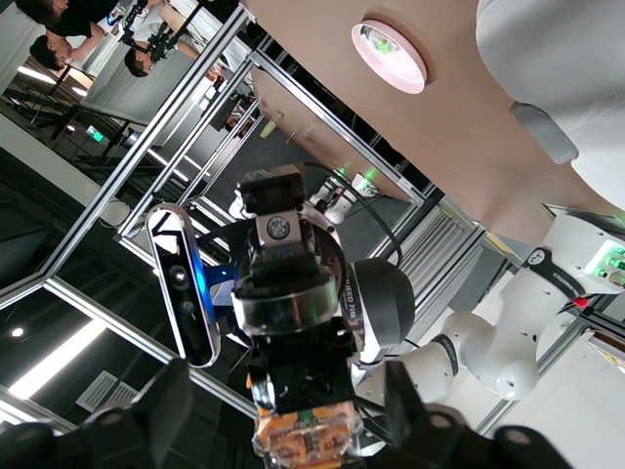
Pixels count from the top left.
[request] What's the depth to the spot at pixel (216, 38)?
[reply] 126.0 cm
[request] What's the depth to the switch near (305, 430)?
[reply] 23.8 cm
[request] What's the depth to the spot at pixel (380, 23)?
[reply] 67.2 cm
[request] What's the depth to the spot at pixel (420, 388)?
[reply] 80.8 cm
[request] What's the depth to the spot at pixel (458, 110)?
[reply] 76.3 cm
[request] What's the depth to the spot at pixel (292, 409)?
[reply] 24.0 cm
